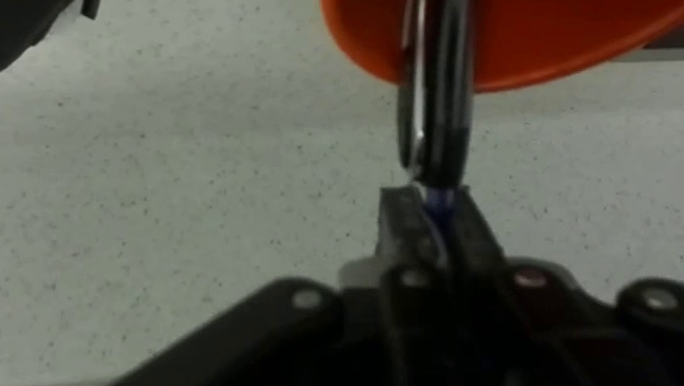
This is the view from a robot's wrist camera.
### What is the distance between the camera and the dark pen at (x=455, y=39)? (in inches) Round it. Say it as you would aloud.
Six inches

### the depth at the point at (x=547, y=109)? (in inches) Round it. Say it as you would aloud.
Fifteen inches

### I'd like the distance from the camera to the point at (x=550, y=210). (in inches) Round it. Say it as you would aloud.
Fourteen inches

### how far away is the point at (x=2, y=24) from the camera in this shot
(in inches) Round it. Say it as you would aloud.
Eight inches

